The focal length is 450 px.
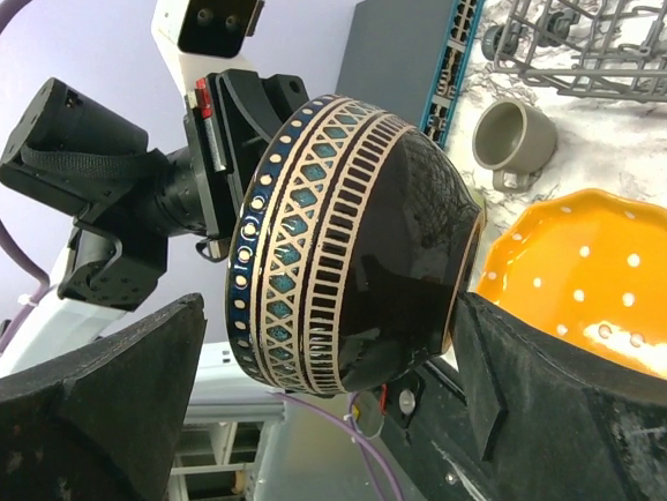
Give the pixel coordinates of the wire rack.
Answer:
(621, 32)

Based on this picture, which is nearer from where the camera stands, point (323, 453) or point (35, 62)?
point (35, 62)

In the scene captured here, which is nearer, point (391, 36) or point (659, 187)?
point (659, 187)

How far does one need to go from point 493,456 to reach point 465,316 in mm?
41

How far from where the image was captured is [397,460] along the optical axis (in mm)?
563

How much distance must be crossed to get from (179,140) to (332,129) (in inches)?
25.73

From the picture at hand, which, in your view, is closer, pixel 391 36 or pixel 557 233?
pixel 557 233

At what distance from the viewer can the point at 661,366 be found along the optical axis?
270 mm

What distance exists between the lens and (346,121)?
0.440ft

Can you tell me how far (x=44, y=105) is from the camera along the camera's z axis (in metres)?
0.242

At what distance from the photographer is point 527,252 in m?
0.367

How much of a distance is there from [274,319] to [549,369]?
0.072 metres

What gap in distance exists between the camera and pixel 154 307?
788 mm

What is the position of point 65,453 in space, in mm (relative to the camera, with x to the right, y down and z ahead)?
(-45, 34, 78)

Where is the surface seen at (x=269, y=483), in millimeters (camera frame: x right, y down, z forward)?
(-130, 472, 924)

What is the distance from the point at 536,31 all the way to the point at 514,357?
1.239 ft

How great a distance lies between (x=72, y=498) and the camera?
80mm

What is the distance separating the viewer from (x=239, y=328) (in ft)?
0.435
